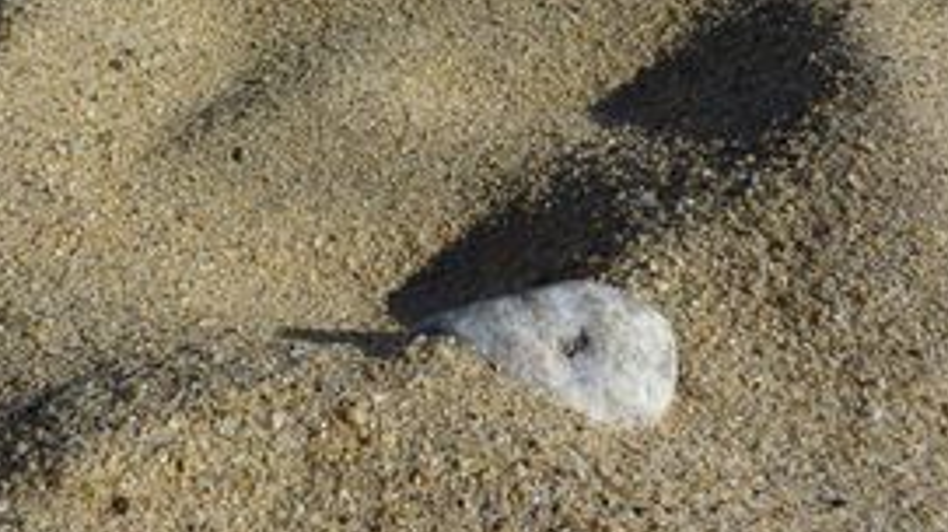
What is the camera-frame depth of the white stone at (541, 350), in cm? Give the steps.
Edges: (454, 308), (662, 419)
Actual size across the view: about 4.3 cm
Size in pixels = sqrt((662 - 454)^2 + (419 - 308)^2) = 236 px
Focal length: about 1380 px
Distance = focal length * actual size / size in pixels = 1380 * 4.3 / 236 = 25.1 cm
